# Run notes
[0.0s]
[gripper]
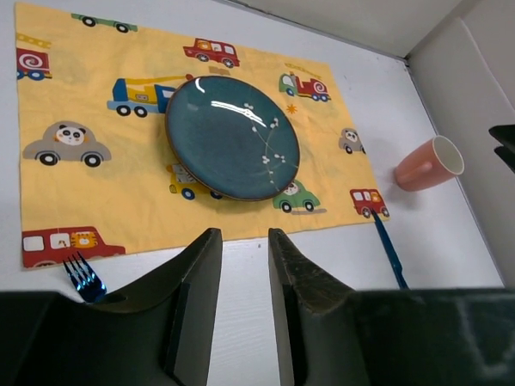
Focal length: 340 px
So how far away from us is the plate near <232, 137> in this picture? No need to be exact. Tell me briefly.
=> It's 511 millimetres away.
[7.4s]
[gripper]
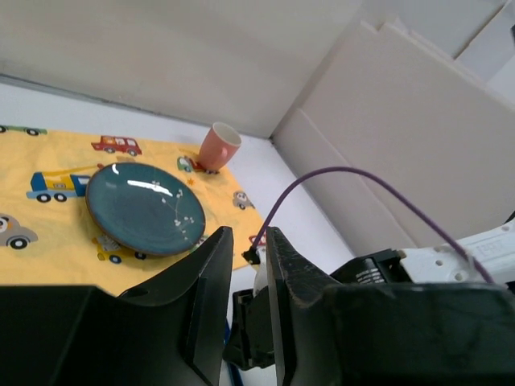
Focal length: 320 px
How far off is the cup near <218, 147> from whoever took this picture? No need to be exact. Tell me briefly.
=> 726 millimetres or so.
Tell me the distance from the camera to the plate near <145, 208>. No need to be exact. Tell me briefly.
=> Somewhere near 569 millimetres.
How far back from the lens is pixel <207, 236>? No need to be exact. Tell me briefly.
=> Its depth is about 620 millimetres.
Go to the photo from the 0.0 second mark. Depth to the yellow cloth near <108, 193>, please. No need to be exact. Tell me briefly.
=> It's 396 millimetres away.
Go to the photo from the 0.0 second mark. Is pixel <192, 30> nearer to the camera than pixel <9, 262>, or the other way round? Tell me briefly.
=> Pixel <9, 262> is closer.
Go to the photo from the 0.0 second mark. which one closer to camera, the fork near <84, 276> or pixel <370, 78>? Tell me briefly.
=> It looks like the fork near <84, 276> is nearer.
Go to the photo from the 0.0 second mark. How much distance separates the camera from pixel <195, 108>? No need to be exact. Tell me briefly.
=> It's roughly 492 millimetres from the lens.
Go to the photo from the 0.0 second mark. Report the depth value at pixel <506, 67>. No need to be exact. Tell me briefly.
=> The camera is 756 millimetres from pixel <506, 67>.
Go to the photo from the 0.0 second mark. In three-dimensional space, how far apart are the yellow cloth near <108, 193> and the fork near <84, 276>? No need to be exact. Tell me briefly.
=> Approximately 101 millimetres.
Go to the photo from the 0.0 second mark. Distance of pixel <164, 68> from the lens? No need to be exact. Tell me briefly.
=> 517 millimetres, roughly.
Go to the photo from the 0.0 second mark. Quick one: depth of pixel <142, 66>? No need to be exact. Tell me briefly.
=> About 498 millimetres from the camera.
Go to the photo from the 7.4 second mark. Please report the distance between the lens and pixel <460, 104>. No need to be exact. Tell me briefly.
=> Its depth is about 778 millimetres.
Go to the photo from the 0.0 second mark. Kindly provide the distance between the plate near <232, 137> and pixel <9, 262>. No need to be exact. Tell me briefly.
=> Straight line: 316 millimetres.
